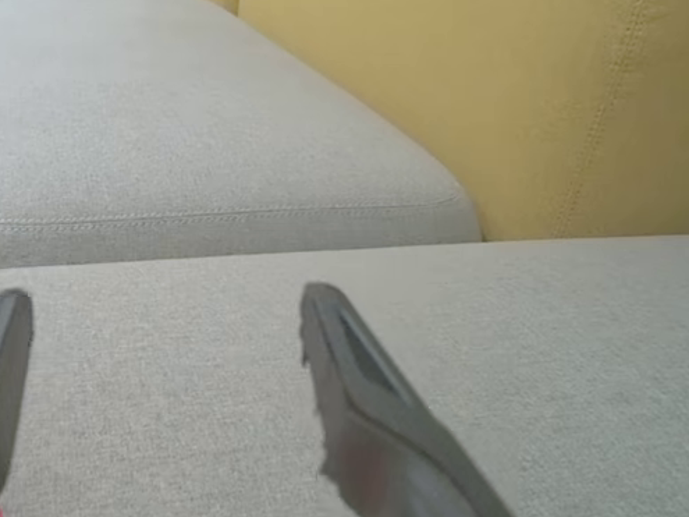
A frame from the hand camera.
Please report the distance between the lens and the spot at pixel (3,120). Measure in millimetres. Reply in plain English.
It's about 675 mm away.

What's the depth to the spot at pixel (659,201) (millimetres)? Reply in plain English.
743 mm from the camera.

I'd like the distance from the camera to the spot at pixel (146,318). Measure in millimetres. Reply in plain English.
It's 380 mm away.

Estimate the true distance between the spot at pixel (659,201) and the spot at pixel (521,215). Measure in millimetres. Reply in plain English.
Roughly 121 mm in a straight line.

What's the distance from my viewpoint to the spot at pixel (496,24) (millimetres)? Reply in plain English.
Estimated at 775 mm.

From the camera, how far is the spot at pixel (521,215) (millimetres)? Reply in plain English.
Depth: 769 mm.

